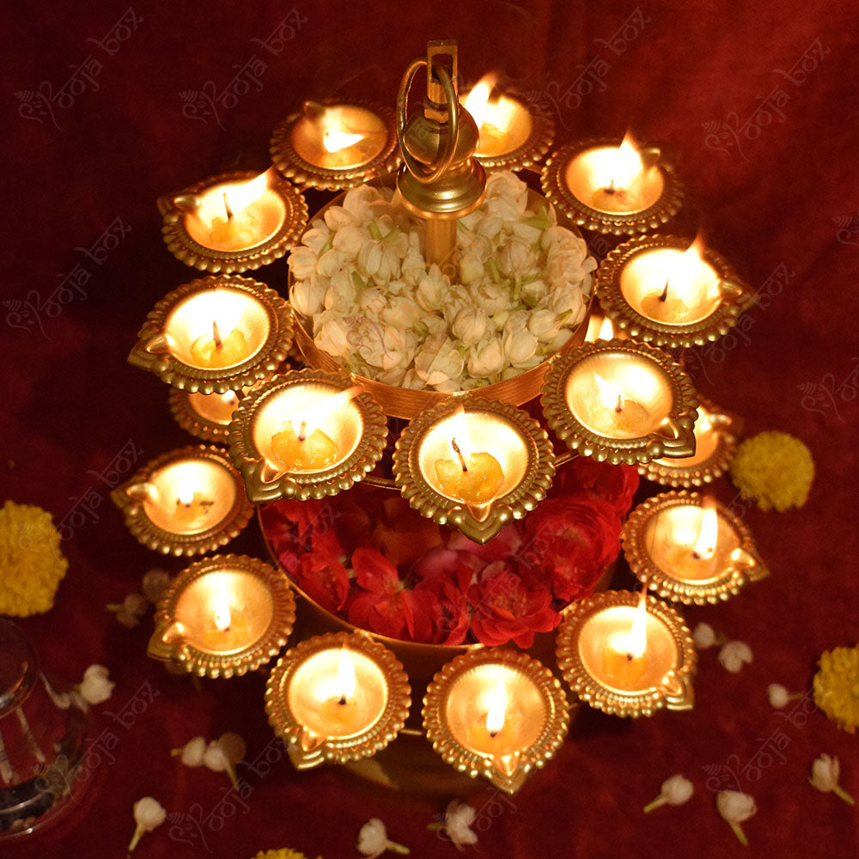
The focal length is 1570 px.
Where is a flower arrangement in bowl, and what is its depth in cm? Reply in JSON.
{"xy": [453, 568], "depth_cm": 66.4}
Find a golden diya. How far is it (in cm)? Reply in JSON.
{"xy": [216, 335], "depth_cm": 61.5}
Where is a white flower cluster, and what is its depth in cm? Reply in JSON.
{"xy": [425, 304], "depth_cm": 62.2}
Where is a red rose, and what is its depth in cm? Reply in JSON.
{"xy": [570, 545], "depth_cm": 66.4}
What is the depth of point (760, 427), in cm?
79.0
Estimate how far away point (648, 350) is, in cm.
61.2
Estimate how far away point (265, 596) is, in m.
0.65
